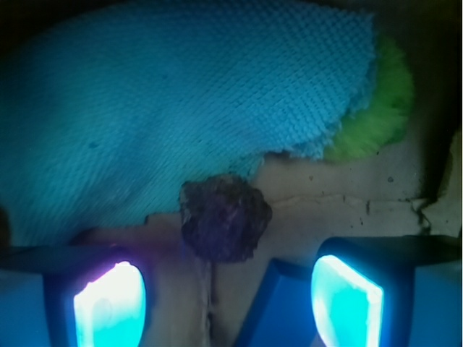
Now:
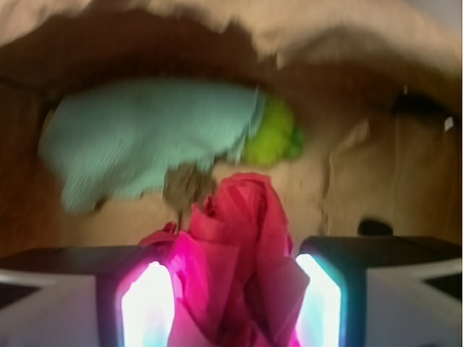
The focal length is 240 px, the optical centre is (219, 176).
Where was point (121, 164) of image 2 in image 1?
[102, 183]
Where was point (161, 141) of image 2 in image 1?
[170, 135]
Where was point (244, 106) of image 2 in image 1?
[347, 56]
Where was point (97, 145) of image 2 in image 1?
[51, 156]
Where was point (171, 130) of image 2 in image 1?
[187, 114]
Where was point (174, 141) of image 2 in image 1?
[194, 133]
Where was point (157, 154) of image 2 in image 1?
[164, 158]
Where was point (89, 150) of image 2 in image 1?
[39, 167]
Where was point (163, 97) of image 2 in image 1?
[169, 48]
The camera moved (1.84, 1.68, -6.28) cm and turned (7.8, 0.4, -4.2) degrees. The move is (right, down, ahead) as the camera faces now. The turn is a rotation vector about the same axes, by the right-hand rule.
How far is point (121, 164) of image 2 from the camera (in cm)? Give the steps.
In image 1: (102, 183)
Lens distortion: small
Without the rotation = (102, 183) rotated by (-7.8, -0.4, 4.2) degrees = (97, 207)
Shift in y = 207 - 164 = 43 px
Pixels from centre = 207 - 176 = 31 px
Depth = (focal length * move down - pixels from centre * move ahead) / shift = (240 * 1.68 - 31 * (-6.28)) / 43 = (403.2 - (-194.68)) / 43 = 597.88 / 43 = 13.9 cm
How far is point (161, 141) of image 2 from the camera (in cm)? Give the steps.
In image 1: (170, 135)
Lens distortion: small
Without the rotation = (170, 135) rotated by (-7.8, -0.4, 4.2) degrees = (171, 165)
Shift in y = 165 - 141 = 24 px
Pixels from centre = 165 - 176 = -11 px
Depth = (focal length * move down - pixels from centre * move ahead) / shift = (240 * 1.68 - (-11) * (-6.28)) / 24 = (403.2 - 69.08) / 24 = 334.12 / 24 = 13.9 cm
